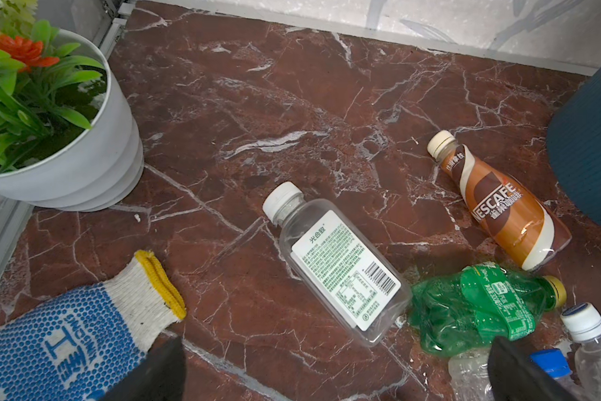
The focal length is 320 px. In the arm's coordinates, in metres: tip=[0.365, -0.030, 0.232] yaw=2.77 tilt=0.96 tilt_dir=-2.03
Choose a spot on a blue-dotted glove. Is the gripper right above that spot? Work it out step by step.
Blue-dotted glove: pixel (34, 354)
Going straight down, the gripper lands at: (302, 358)
Error right in the image ≈ -0.220 m
Error up in the image ≈ 0.003 m
Image right, in the arm's axes = (cos(yaw), sin(yaw)) = (cos(2.77), sin(2.77)) = (-0.932, 0.363)
Image up, in the arm's axes = (-sin(yaw), cos(yaw)) = (-0.363, -0.932)
Move = error right · image right + error up · image up = -0.220 · (-0.932, 0.363) + 0.003 · (-0.363, -0.932) = (0.204, -0.083) m
New position = tip + move = (0.365, -0.030) + (0.204, -0.083) = (0.569, -0.113) m
Length of the move = √(0.204² + (-0.083)²) = 0.220 m
Lined up (within 0.02 m)? 0.220 ≥ 0.02, so no
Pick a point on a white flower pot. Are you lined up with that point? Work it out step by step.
White flower pot: pixel (83, 160)
Going straight down, the gripper lands at: (302, 358)
Error right in the image ≈ -0.175 m
Error up in the image ≈ 0.124 m
Image right, in the arm's axes = (cos(yaw), sin(yaw)) = (cos(2.77), sin(2.77)) = (-0.932, 0.363)
Image up, in the arm's axes = (-sin(yaw), cos(yaw)) = (-0.363, -0.932)
Move = error right · image right + error up · image up = -0.175 · (-0.932, 0.363) + 0.124 · (-0.363, -0.932) = (0.118, -0.179) m
New position = tip + move = (0.365, -0.030) + (0.118, -0.179) = (0.483, -0.209) m
Length of the move = √(0.118² + (-0.179)²) = 0.214 m
Lined up (within 0.02 m)? 0.214 ≥ 0.02, so no
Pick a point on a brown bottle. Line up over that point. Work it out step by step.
Brown bottle: pixel (501, 209)
Going straight down, the gripper lands at: (302, 358)
Error right in the image ≈ 0.193 m
Error up in the image ≈ 0.124 m
Image right, in the arm's axes = (cos(yaw), sin(yaw)) = (cos(2.77), sin(2.77)) = (-0.932, 0.363)
Image up, in the arm's axes = (-sin(yaw), cos(yaw)) = (-0.363, -0.932)
Move = error right · image right + error up · image up = 0.193 · (-0.932, 0.363) + 0.124 · (-0.363, -0.932) = (-0.225, -0.046) m
New position = tip + move = (0.365, -0.030) + (-0.225, -0.046) = (0.140, -0.076) m
Length of the move = √((-0.225)² + (-0.046)²) = 0.230 m
Already lined up (within 0.02 m)? 0.230 ≥ 0.02, so no
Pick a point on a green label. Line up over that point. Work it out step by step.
Green label: pixel (336, 268)
Going straight down, the gripper lands at: (302, 358)
Error right in the image ≈ 0.026 m
Error up in the image ≈ 0.068 m
Image right, in the arm's axes = (cos(yaw), sin(yaw)) = (cos(2.77), sin(2.77)) = (-0.932, 0.363)
Image up, in the arm's axes = (-sin(yaw), cos(yaw)) = (-0.363, -0.932)
Move = error right · image right + error up · image up = 0.026 · (-0.932, 0.363) + 0.068 · (-0.363, -0.932) = (-0.049, -0.054) m
New position = tip + move = (0.365, -0.030) + (-0.049, -0.054) = (0.316, -0.084) m
Length of the move = √((-0.049)² + (-0.054)²) = 0.073 m
Already lined up (within 0.02 m)? 0.073 ≥ 0.02, so no
